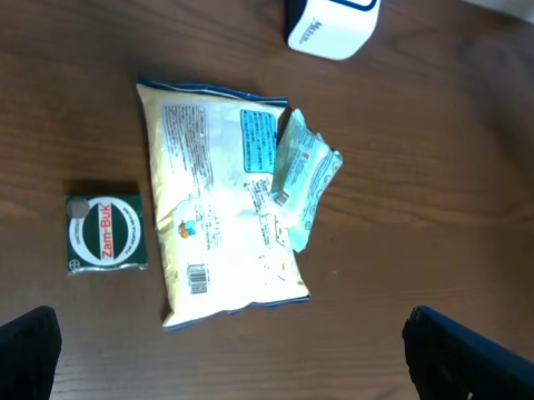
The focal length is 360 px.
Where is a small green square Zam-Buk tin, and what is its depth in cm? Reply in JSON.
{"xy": [106, 217], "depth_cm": 29.4}
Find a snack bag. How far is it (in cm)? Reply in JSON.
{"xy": [211, 123], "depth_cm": 29.6}
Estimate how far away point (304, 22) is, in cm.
37.9
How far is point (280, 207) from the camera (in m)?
0.343
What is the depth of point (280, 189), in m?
0.343
